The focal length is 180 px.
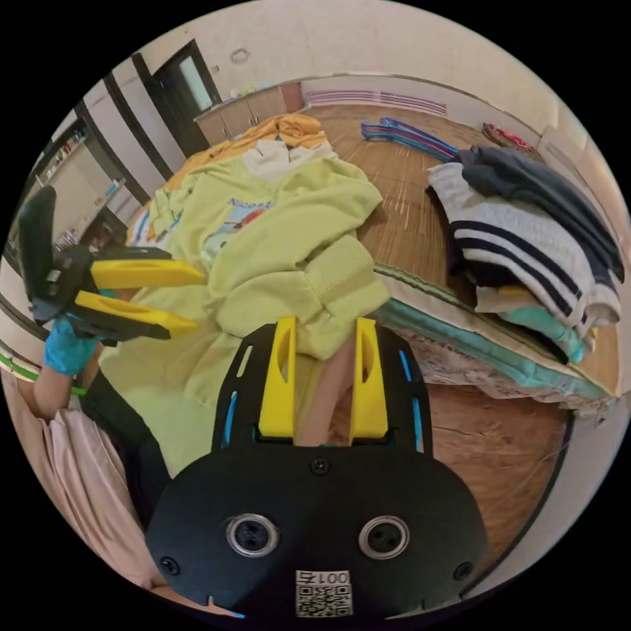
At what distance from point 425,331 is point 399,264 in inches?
4.49

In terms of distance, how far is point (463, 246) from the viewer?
0.168 m

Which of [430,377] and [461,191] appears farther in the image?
[430,377]

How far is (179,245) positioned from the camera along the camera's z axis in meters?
0.310

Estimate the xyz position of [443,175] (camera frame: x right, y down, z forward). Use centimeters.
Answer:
(23.9, -27.6, 23.5)

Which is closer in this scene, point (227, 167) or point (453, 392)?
point (227, 167)

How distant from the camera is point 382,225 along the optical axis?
0.986 ft

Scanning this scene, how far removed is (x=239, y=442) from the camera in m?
0.053

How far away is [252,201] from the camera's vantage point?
378mm

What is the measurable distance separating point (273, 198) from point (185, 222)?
21.7 centimetres

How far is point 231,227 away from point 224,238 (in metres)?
0.042

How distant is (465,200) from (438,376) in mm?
401

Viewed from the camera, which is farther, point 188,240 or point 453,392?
point 453,392

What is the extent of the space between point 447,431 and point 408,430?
93.1 cm

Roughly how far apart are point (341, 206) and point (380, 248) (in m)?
0.097

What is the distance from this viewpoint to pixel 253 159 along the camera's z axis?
39.8cm

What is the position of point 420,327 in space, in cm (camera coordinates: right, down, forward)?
(16.2, 1.1, 26.4)

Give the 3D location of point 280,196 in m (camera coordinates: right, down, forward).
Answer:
(-0.071, -0.237, 0.302)

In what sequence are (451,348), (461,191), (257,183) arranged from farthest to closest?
(257,183)
(451,348)
(461,191)

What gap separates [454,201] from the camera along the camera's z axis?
0.636 feet

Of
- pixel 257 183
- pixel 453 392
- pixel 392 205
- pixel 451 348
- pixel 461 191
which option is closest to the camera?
pixel 461 191

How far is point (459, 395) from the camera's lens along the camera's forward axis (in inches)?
26.68

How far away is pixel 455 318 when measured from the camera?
231mm
